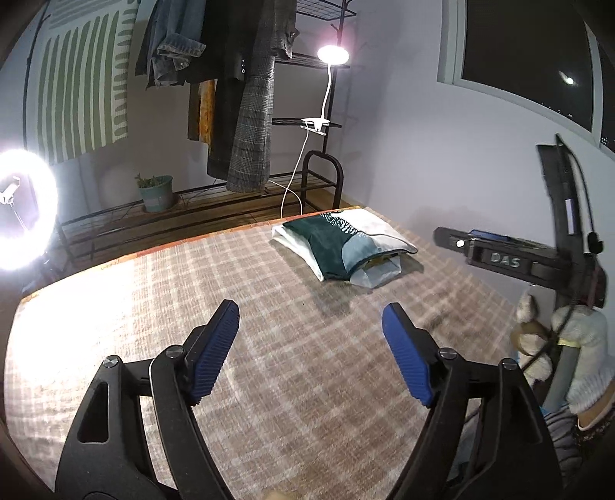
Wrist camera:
Is the separation between the spot at pixel x=471, y=337 and the camera under 20 centimeters?
Options: No | Yes
No
Tell me the distance between the spot at pixel x=352, y=377 and the spot at pixel x=242, y=400.
Options: 7.7 centimeters | 32.2 centimeters | 15.8 centimeters | 66.0 centimeters
15.8 centimeters
Work out how far the spot at pixel x=242, y=400 is from the camera's viewpoint.
Options: 54.5 centimeters | 25.0 centimeters
25.0 centimeters
Depth estimate for the spot at pixel x=224, y=102, please.
Options: 68.9 centimeters | 106.4 centimeters | 164.1 centimeters
68.9 centimeters
Checking: how far is the spot at pixel x=288, y=427 from my camera right now?
Options: 92.7 centimeters | 22.9 centimeters | 46.1 centimeters | 11.4 centimeters
22.9 centimeters
